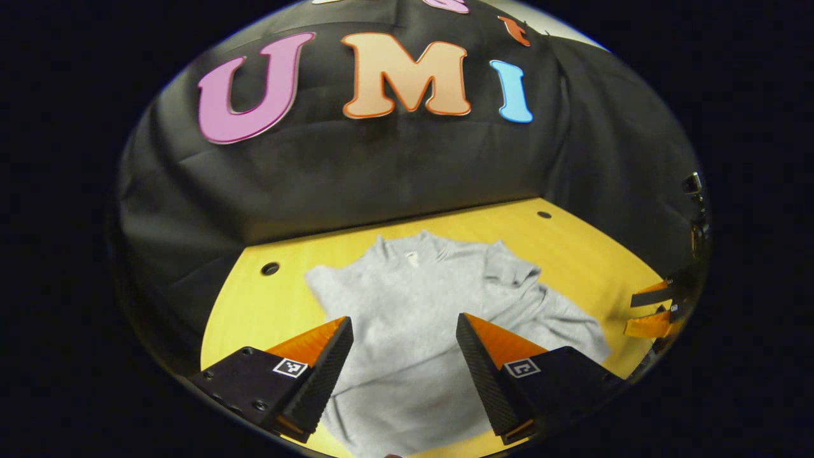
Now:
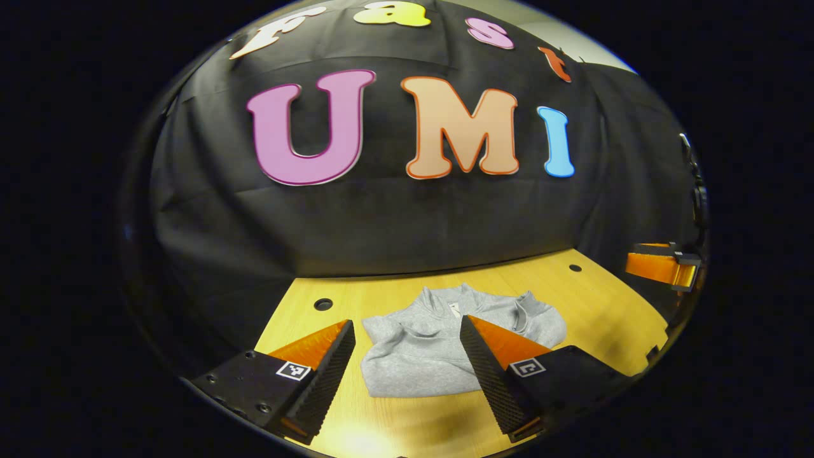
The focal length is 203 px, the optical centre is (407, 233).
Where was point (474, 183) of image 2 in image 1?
[422, 125]
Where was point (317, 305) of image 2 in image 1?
[264, 271]
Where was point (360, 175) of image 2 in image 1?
[297, 125]
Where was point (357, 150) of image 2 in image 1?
[290, 97]
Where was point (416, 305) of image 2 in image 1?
[367, 256]
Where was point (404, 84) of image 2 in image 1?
[345, 39]
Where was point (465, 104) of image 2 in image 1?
[409, 52]
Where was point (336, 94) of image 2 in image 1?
[276, 55]
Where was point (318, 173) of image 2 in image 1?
[253, 125]
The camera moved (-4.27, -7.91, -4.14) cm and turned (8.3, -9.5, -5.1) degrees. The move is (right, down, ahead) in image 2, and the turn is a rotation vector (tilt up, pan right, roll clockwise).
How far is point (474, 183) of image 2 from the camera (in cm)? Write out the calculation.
Same point in image 1: (422, 125)
Lens distortion: too large to triangulate
Estimated depth ~ 47.0 cm
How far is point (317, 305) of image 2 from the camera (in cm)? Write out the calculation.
Same point in image 1: (264, 271)
Lens distortion: too large to triangulate
Estimated depth ~ 46.3 cm
